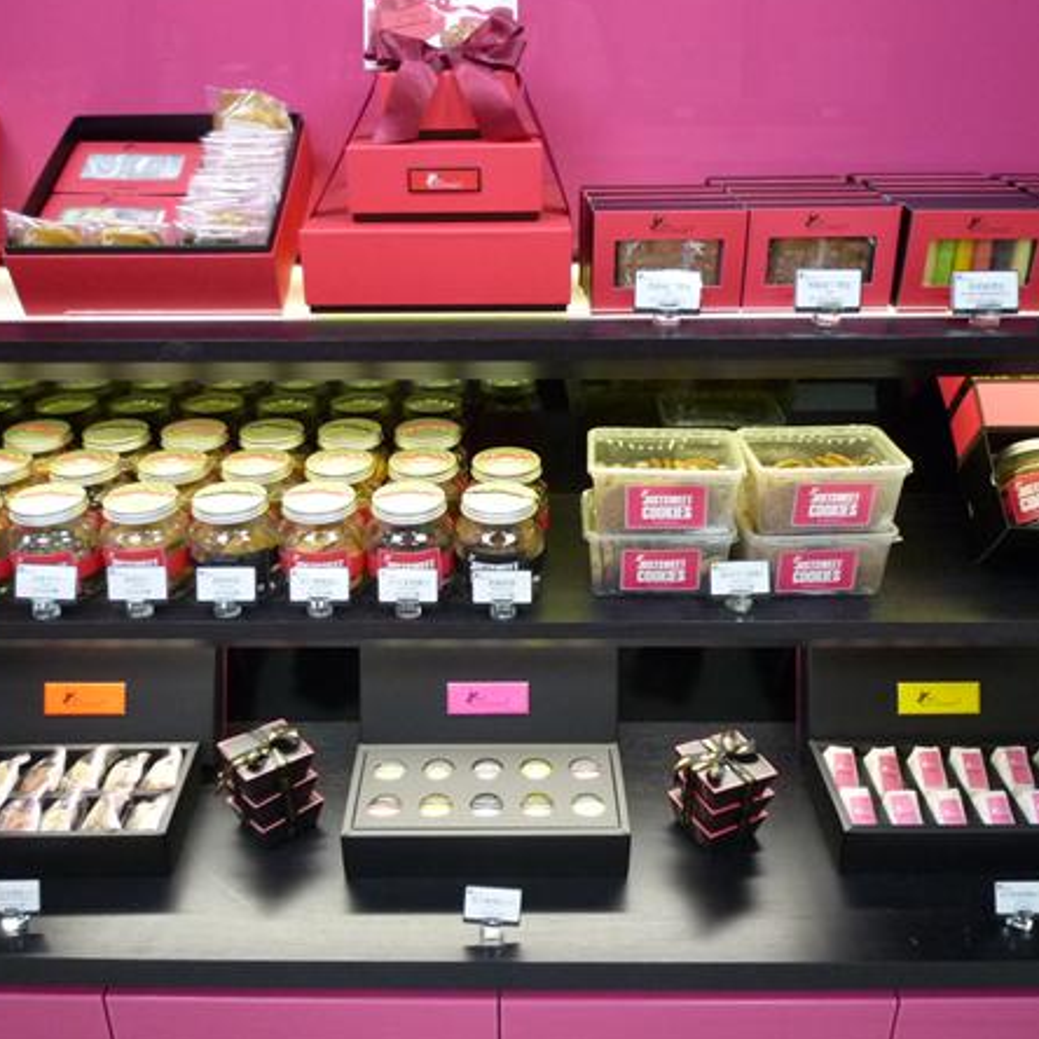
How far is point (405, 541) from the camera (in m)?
1.171
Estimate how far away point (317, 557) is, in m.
1.171
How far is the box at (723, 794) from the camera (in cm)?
142.5
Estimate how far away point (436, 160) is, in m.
1.085
